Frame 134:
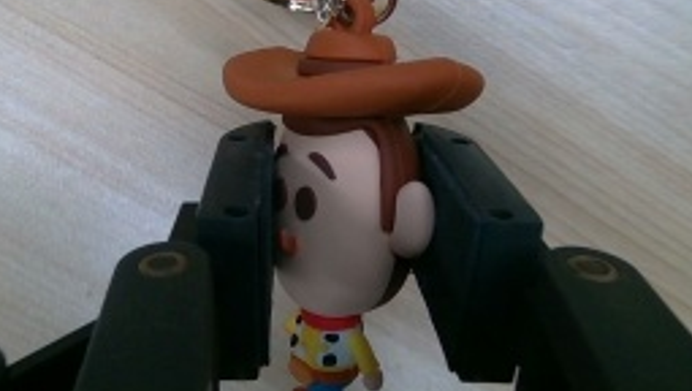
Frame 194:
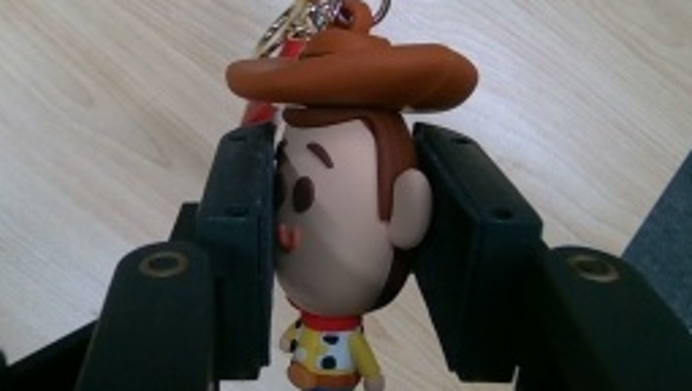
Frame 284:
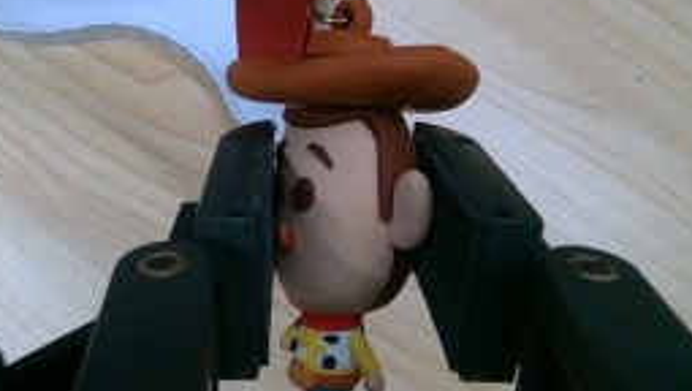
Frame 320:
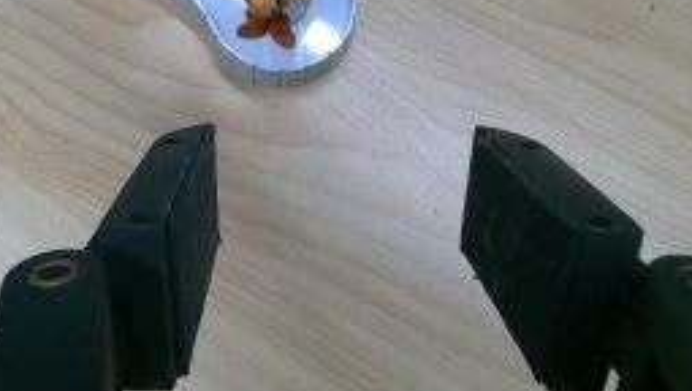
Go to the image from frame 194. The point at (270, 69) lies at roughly 4 inches from the camera.
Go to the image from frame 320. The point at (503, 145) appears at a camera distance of 4 inches.
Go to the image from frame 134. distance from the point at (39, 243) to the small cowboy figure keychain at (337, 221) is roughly 4 inches
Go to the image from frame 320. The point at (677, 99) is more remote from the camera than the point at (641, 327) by 7 inches.
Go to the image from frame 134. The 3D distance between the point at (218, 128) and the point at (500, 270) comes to 4 inches.
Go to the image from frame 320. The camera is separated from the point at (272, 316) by 8 inches.
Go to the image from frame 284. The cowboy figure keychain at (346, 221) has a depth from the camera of 4 inches.
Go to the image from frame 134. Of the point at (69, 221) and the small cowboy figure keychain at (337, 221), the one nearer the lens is the small cowboy figure keychain at (337, 221).
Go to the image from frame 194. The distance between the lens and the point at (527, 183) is 13 inches.
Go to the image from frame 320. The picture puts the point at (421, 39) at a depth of 9 inches.
